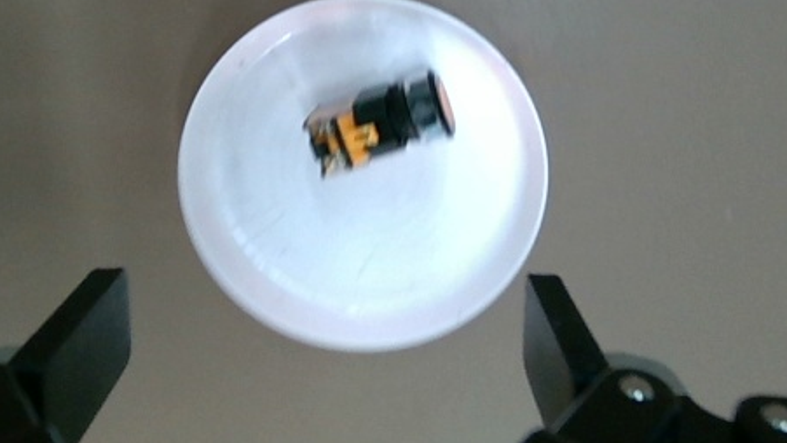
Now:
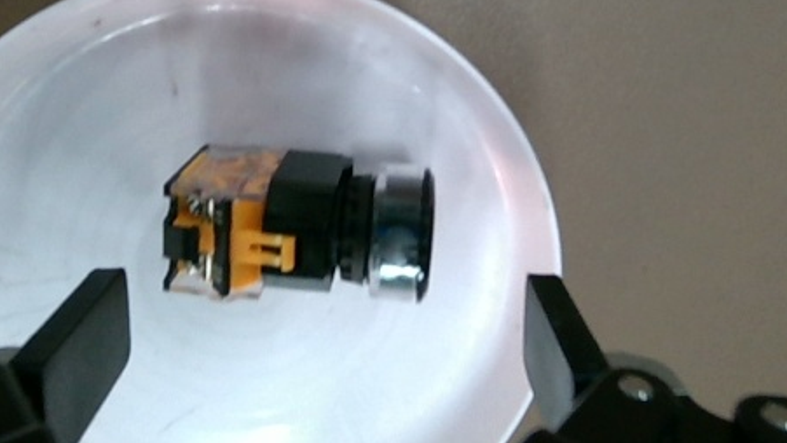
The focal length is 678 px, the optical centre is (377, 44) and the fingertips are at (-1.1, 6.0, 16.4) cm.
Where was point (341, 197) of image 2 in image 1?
[390, 99]
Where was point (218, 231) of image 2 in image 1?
[336, 137]
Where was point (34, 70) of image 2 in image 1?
[220, 102]
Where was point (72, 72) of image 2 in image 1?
[239, 94]
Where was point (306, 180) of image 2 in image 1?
[370, 97]
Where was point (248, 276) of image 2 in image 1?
[359, 154]
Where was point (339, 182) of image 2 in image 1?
[387, 92]
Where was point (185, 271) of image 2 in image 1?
[329, 164]
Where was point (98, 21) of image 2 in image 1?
[241, 63]
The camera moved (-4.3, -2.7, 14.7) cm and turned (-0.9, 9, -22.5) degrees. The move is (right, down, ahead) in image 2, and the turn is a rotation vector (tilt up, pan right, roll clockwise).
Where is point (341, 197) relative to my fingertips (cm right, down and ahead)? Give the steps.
In image 1: (390, 99)
Lens distortion: small
With the camera's turn undone = (390, 99) rotated by (0.9, -9, 22.5) degrees = (265, 69)
Parallax in y = 69 - 197 = -128 px
Pixels from centre = 69 - 44 = 25 px
Depth = (focal length * move down - pixels from centre * move ahead) / parallax = (678 * (-2.7) - 25 * 14.7) / (-128) = (-1830.6 - 367.5) / (-128) = -2198.1 / (-128) = 17.2 cm
Right of the camera = (x - centre x) * depth / focal length = (341 - 377) * 17.2 / 678 = -0.9 cm
Down from the camera = (y - centre y) * depth / focal length = (197 - 44) * 17.2 / 678 = 3.9 cm
From the fingertips = (right, down, depth) - fingertips = (-0.9, 3.9, 17.2) - (-1.1, 6.0, 16.4) = (0.2, -2.1, 0.8) cm
Between the fingers? no
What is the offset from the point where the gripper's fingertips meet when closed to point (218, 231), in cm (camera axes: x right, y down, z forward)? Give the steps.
In image 1: (336, 137)
Lens distortion: small
With the camera's turn undone = (336, 137) rotated by (0.9, -9, 22.5) degrees = (199, 84)
Parallax in y = 84 - 231 = -147 px
Pixels from centre = 84 - 44 = 40 px
Depth = (focal length * move down - pixels from centre * move ahead) / parallax = (678 * (-2.7) - 40 * 14.7) / (-147) = (-1830.6 - 588) / (-147) = -2418.6 / (-147) = 16.5 cm
Right of the camera = (x - centre x) * depth / focal length = (218 - 377) * 16.5 / 678 = -3.9 cm
Down from the camera = (y - centre y) * depth / focal length = (231 - 44) * 16.5 / 678 = 4.6 cm
From the fingertips = (right, down, depth) - fingertips = (-3.9, 4.6, 16.5) - (-1.1, 6.0, 16.4) = (-2.8, -1.4, 0.1) cm
Between the fingers? maybe
